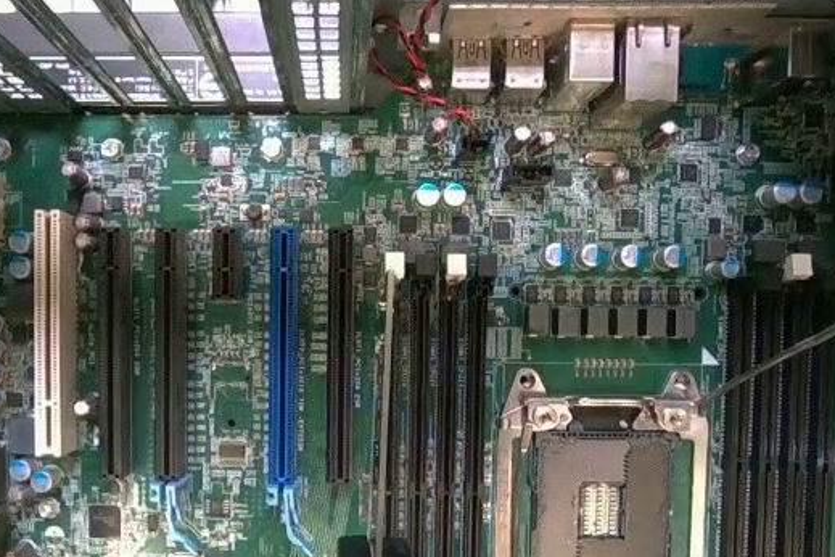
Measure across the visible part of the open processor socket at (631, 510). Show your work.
Real size: about 7.7 cm
Opposite edges: (496, 509), (705, 512)
Size in pixels = sqrt((705 - 496)^2 + (512 - 509)^2) = 209 px
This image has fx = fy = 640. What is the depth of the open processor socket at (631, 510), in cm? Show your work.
Depth = focal length * real size / size in pixels = 640 * 7.7 / 209 = 23.6 cm
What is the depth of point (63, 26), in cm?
16.8
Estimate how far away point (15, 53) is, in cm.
18.4
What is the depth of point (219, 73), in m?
0.20
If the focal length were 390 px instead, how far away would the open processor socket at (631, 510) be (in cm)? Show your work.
Depth = focal length * real size / size in pixels = 390 * 7.7 / 209 = 14.4 cm
